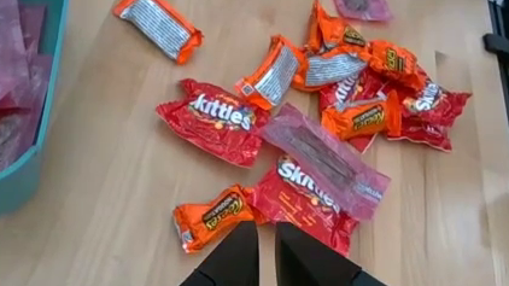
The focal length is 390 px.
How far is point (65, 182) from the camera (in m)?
0.260
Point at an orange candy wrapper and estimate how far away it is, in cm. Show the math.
Location: (204, 221)
Opposite edges: (179, 233), (246, 202)
Apparent span = √((246 − 179)² + (233 − 202)²) = 74 px
True span ≈ 5.0 cm
Depth = focal length × true span ÷ apparent span = 390 × 5.0 ÷ 74 = 26.4 cm
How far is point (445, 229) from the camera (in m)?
0.337
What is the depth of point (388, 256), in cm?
30.9
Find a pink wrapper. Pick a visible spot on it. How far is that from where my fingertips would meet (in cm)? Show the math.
Where the fingertips would meet: at (272, 239), depth ≈ 11.0 cm
Pink wrapper: at (349, 180), depth ≈ 31.7 cm
Forward = object depth − fingertip depth = 31.7 − 11.0 = 20.7 cm
Right of the fingertips ≈ 8.2 cm
Down from the fingertips ≈ -1.1 cm
Total distance = √(forward² + right² + down²) = √(20.7² + 8.2² + (-1.1)²) = 22.3 cm
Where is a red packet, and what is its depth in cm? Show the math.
Location: (212, 118)
Opposite edges: (177, 101), (261, 143)
Apparent span = √((261 − 177)² + (143 − 101)²) = 94 px
True span ≈ 7.2 cm
Depth = focal length × true span ÷ apparent span = 390 × 7.2 ÷ 94 = 29.9 cm
